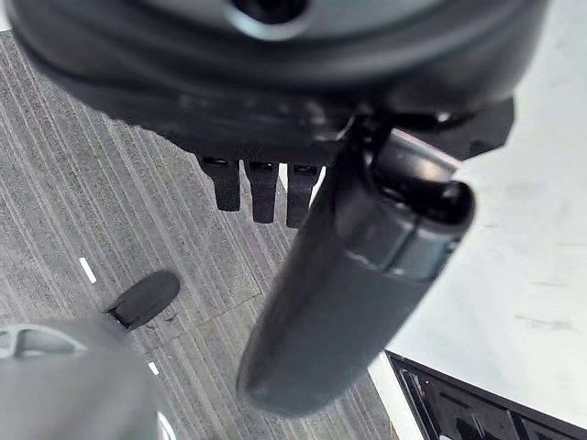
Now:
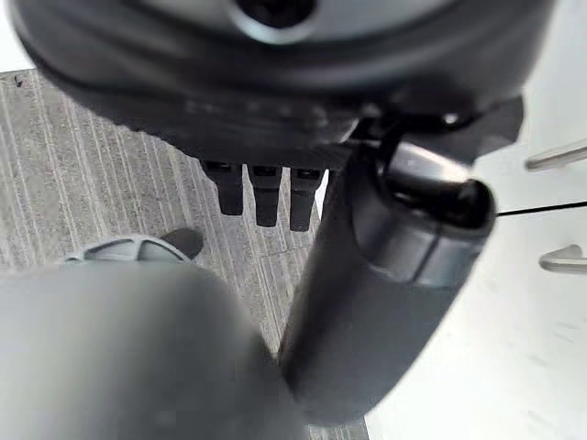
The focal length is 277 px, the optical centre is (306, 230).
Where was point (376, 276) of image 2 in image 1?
on the gripper
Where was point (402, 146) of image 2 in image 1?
moved
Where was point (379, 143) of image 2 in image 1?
on the gripper
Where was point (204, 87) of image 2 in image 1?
on the gripper
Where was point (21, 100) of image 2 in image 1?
out of view
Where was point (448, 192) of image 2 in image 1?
on the gripper
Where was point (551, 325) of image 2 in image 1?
hidden
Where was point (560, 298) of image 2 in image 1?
hidden
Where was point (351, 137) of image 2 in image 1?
on the gripper
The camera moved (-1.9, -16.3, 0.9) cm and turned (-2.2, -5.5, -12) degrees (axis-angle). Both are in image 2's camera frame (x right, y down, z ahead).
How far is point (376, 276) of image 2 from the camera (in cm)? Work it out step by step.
Match in image 1: it moves with the camera, so can't triangulate
Estimated depth ≈ 5.5 cm
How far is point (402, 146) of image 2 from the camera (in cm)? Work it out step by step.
Match in image 1: it moved, so can't triangulate
Estimated depth ≈ 5.2 cm
